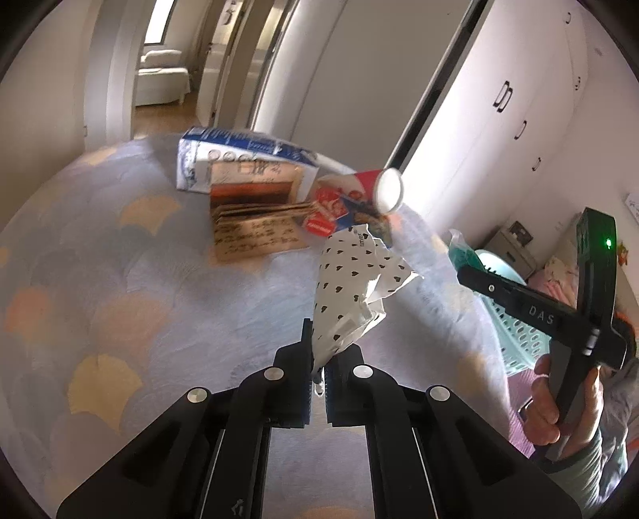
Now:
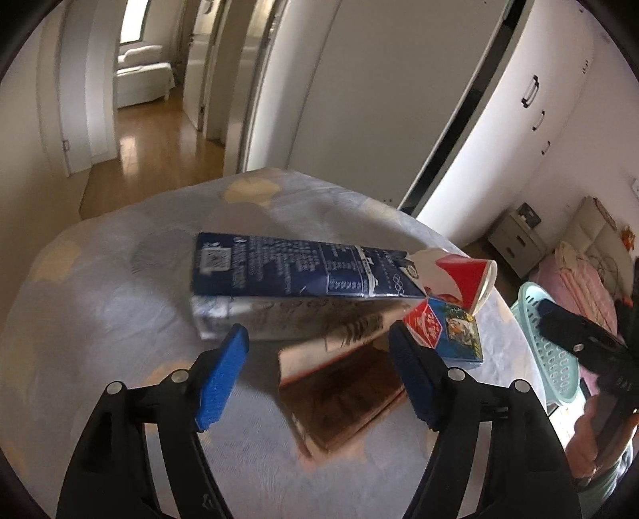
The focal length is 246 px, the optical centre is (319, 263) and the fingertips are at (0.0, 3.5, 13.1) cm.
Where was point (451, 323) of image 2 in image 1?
[358, 214]
